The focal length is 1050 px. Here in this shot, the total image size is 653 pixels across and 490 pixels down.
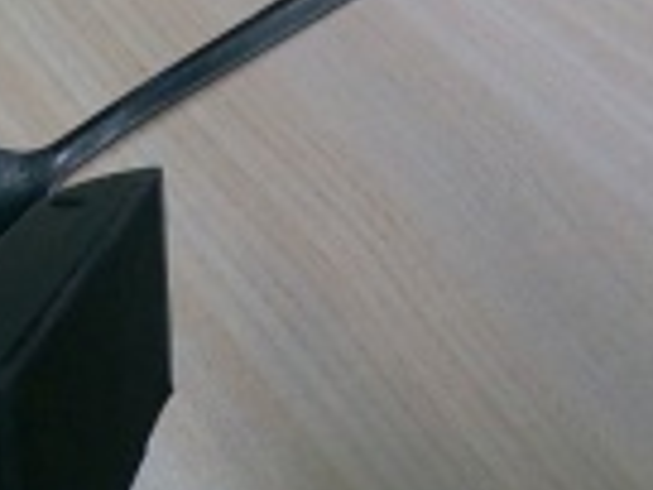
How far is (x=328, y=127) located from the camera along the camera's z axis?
0.519ft

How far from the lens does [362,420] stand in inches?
5.49

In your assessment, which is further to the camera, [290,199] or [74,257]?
[290,199]

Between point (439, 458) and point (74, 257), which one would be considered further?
point (439, 458)

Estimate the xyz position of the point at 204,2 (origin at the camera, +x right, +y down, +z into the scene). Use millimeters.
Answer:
(-20, -40, 170)

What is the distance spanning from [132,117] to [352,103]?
3.4cm

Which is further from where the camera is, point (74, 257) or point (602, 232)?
point (602, 232)

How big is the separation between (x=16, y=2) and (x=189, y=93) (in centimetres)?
3.6

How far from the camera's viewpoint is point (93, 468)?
0.08 m

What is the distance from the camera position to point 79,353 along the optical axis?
79mm

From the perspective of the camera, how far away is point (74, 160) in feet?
0.52

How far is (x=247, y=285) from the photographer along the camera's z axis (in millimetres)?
149

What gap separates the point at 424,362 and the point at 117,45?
0.07m

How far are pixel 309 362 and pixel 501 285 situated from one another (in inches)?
1.12

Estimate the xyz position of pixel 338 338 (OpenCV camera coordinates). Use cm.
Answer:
(0.2, 1.3, 14.4)

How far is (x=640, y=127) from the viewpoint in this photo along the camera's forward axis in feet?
0.50

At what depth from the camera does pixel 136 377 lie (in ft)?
0.30

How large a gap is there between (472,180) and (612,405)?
0.04 meters

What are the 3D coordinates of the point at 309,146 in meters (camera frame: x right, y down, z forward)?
(-0.002, -0.015, 0.157)

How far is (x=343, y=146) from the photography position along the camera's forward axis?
0.16 m
